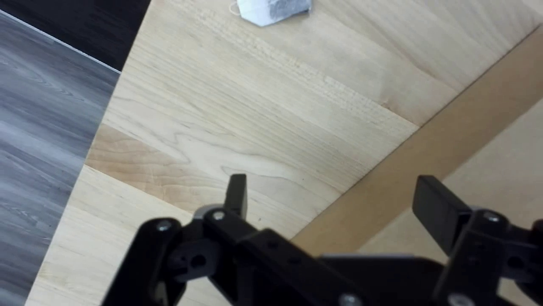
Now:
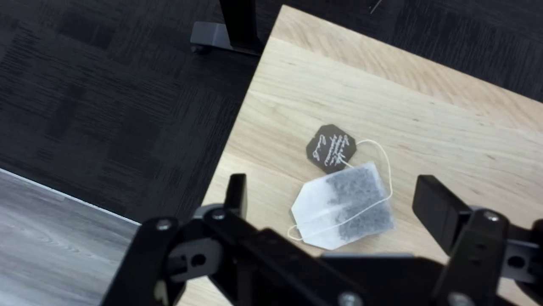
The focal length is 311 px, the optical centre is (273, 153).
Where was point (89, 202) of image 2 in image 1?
[79, 49]
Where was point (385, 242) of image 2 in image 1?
[306, 27]
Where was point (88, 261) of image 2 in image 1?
[81, 105]
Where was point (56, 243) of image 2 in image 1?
[50, 85]
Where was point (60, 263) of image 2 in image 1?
[56, 104]
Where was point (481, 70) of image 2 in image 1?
out of view
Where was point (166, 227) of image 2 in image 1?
on the gripper
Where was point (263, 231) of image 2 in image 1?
on the gripper
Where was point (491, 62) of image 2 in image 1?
out of view
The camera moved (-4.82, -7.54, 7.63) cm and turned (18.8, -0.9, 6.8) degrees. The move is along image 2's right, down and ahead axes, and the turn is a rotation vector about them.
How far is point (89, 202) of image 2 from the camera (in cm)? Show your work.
Same point in image 1: (79, 49)
Lens distortion: small
Without the rotation = (79, 49) rotated by (-18.8, 0.9, -6.8) degrees = (89, 177)
Disparity in y = 177 - 202 = -25 px
Pixels from centre = 177 - 153 = 24 px
Depth = (focal length * move down - pixels from centre * move ahead) / disparity = (311 * (-7.54) - 24 * 7.63) / (-25) = (-2344.94 - 183.12) / (-25) = -2528.06 / (-25) = 101.1 cm
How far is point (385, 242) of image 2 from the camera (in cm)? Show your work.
Same point in image 1: (306, 27)
Lens distortion: small
Without the rotation = (306, 27) rotated by (-18.8, 0.9, -6.8) degrees = (300, 132)
Disparity in y = 132 - 242 = -110 px
Pixels from centre = 132 - 153 = -21 px
Depth = (focal length * move down - pixels from centre * move ahead) / disparity = (311 * (-7.54) - (-21) * 7.63) / (-110) = (-2344.94 - (-160.23)) / (-110) = -2184.71 / (-110) = 19.9 cm
